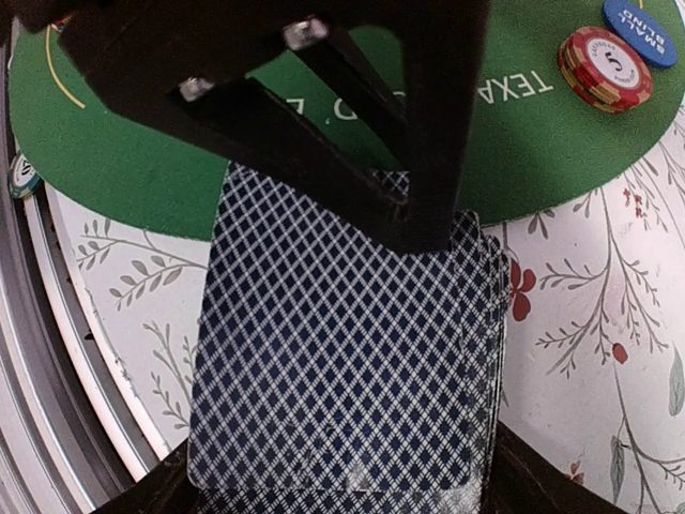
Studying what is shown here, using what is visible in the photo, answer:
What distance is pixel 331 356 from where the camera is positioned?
0.241 ft

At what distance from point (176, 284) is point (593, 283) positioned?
0.453ft

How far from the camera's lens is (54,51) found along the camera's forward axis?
0.474 feet

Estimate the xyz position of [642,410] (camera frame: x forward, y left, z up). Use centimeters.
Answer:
(9.0, -10.5, -5.5)

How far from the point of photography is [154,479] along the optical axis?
0.061 meters

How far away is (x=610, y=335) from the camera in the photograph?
0.098 m

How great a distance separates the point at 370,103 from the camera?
9.7cm

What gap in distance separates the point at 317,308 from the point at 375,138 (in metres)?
0.064

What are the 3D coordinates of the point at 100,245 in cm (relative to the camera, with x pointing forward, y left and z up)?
(11.6, 9.1, 0.3)

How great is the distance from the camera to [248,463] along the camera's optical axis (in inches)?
2.63

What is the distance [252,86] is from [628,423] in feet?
0.492

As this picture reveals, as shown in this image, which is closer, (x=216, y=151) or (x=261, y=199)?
(x=216, y=151)

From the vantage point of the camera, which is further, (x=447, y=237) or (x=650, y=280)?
(x=650, y=280)

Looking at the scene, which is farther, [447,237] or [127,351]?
[127,351]

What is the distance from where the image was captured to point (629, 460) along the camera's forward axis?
87mm

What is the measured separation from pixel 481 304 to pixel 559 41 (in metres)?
0.132

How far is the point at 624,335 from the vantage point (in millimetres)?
97
